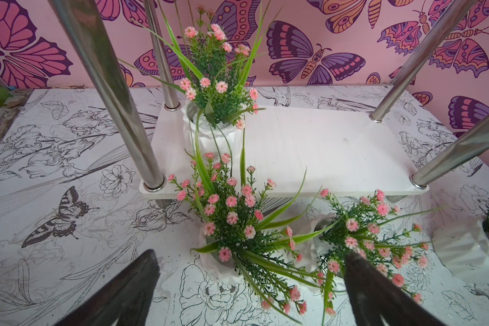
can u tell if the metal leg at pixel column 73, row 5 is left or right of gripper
left
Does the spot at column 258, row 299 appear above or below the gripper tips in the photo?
below
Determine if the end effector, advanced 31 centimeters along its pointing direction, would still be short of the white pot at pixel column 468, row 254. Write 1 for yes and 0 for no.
0
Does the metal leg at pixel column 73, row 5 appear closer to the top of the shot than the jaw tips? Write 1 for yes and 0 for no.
1
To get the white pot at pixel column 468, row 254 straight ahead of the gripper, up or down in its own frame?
down
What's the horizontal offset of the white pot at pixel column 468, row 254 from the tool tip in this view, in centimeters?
right 34.4 centimeters
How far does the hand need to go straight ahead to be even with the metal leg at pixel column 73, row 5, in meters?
approximately 0.076 meters
